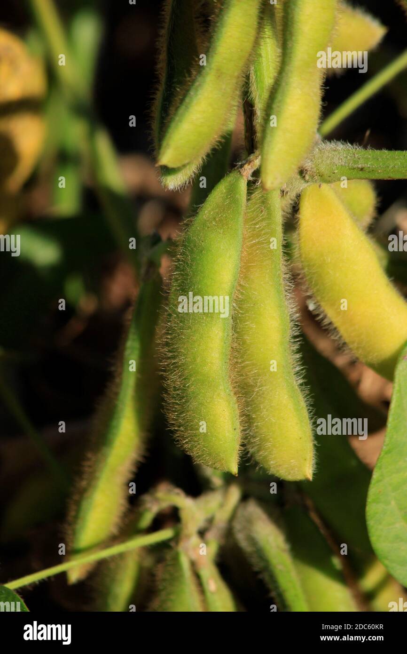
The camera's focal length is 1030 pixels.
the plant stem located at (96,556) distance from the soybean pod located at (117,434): 2 centimetres
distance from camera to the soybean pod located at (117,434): 17 centimetres
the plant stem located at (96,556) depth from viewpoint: 17 centimetres
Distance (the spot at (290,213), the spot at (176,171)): 2 centimetres
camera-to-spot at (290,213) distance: 16 centimetres
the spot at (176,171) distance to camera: 14 centimetres
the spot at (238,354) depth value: 15 centimetres
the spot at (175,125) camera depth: 14 centimetres
